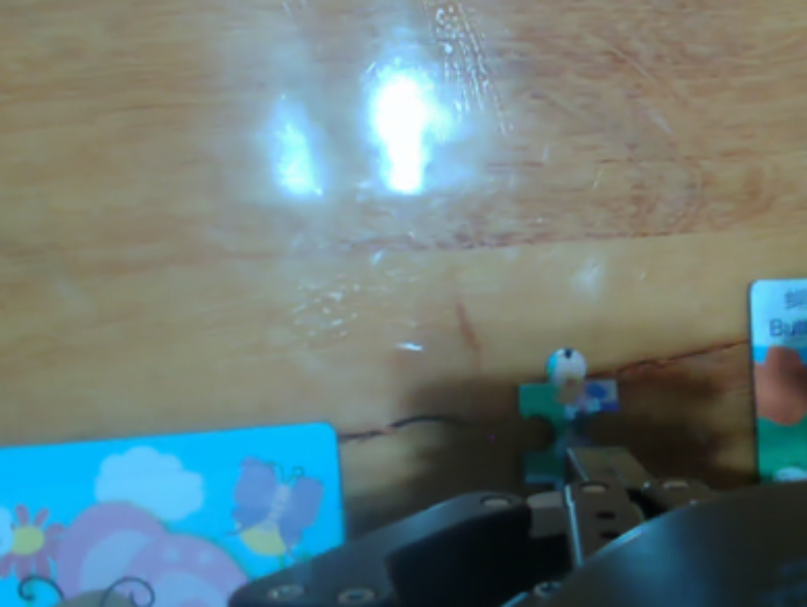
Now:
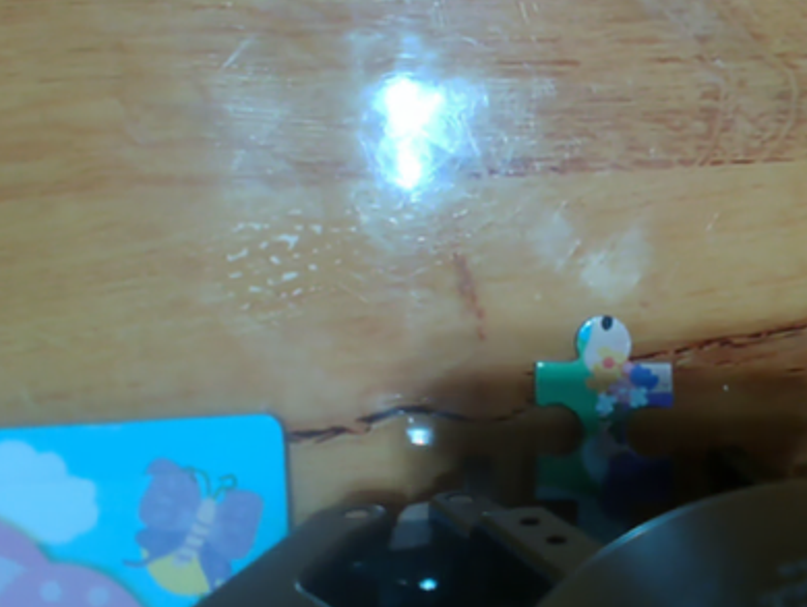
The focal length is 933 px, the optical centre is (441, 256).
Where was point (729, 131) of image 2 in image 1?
[652, 212]
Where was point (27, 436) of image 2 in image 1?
[151, 443]
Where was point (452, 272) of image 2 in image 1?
[454, 317]
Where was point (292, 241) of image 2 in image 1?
[338, 297]
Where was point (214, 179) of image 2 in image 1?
[281, 253]
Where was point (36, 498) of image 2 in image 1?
[158, 487]
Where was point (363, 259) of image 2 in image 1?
[390, 310]
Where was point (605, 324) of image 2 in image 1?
[567, 354]
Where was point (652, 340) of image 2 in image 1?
[600, 364]
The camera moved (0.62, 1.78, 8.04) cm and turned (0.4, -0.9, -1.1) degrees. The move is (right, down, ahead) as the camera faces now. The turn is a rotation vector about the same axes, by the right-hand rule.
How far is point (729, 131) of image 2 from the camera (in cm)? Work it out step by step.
In image 1: (652, 212)
Lens distortion: small
Corrected for the turn = (652, 212) rotated by (-0.4, 0.9, 1.1) degrees = (668, 223)
Shift in y = 223 − 131 = 92 px
Pixels from centre = 223 − 256 = -33 px
Depth = (focal length × move down − pixels from centre × move ahead) / shift = (933 × 1.78 − (-33) × 8.04) / 92 = (1660.74 − (-265.32)) / 92 = 1926.06 / 92 = 20.9 cm
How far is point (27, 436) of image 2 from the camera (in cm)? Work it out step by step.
In image 1: (151, 443)
Lens distortion: small
Corrected for the turn = (151, 443) rotated by (-0.4, 0.9, 1.1) degrees = (163, 443)
Shift in x = 163 − 27 = 136 px
Pixels from centre = 163 − 441 = -278 px
Depth = (focal length × move right − pixels from centre × move ahead) / shift = (933 × 0.62 − (-278) × 8.04) / 136 = (578.46 − (-2235.12)) / 136 = 2813.58 / 136 = 20.7 cm
